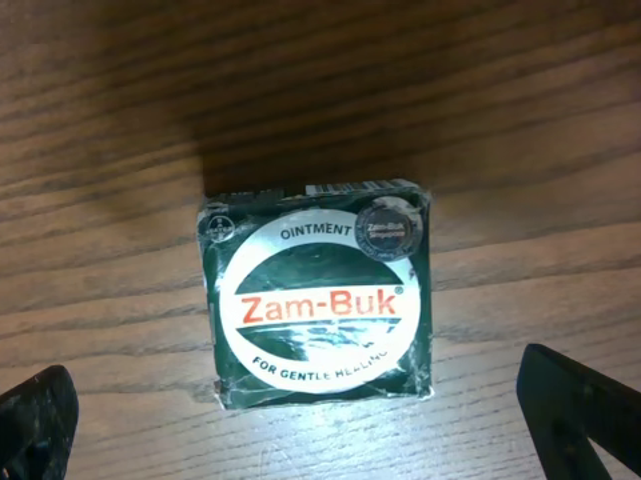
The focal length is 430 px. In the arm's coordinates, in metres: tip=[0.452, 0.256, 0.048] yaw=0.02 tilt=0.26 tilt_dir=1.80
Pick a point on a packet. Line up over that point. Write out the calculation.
Packet: pixel (314, 255)
Where the gripper would land: (291, 342)
Offset right in the picture ≈ 0.006 m
Offset up in the picture ≈ 0.025 m
Picture right, in the arm's axes = (cos(yaw), sin(yaw)) = (cos(0.02), sin(0.02)) = (1.000, 0.020)
Picture up, in the arm's axes = (-sin(yaw), cos(yaw)) = (-0.020, 1.000)
Move = offset right × picture right + offset up × picture up = 0.006 × (1.000, 0.020) + 0.025 × (-0.020, 1.000) = (0.005, 0.025) m
New position = tip + move = (0.452, 0.256) + (0.005, 0.025) = (0.457, 0.281) m
Distance to move = √(0.005² + 0.025²) = 0.025 m
Already lined up (within 0.02 m)? 0.025 ≥ 0.02, so no
